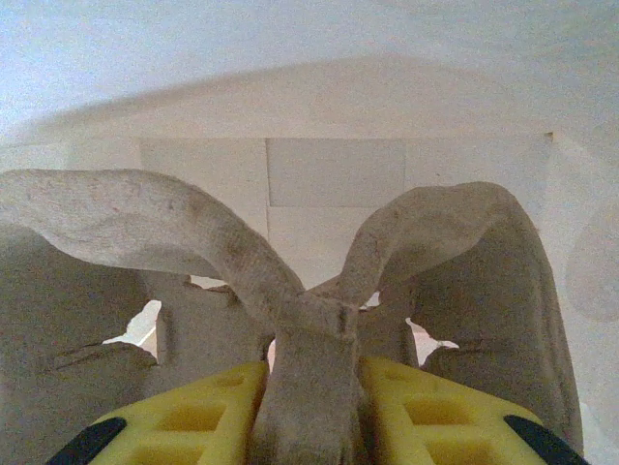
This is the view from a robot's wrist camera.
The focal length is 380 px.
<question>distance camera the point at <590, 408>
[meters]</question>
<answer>0.216 m</answer>
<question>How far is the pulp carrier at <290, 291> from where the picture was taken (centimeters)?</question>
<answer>6.4 cm</answer>
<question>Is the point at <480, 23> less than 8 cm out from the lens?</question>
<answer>no</answer>
